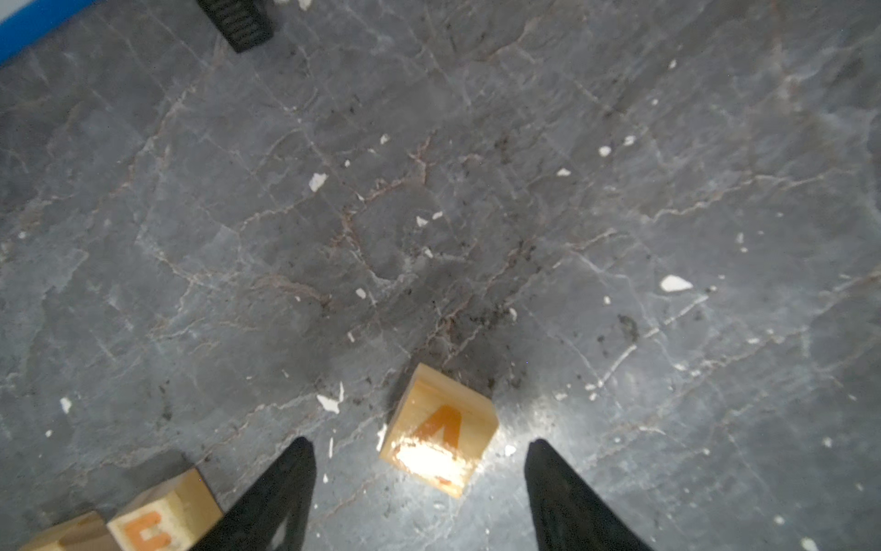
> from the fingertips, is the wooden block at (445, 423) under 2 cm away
yes
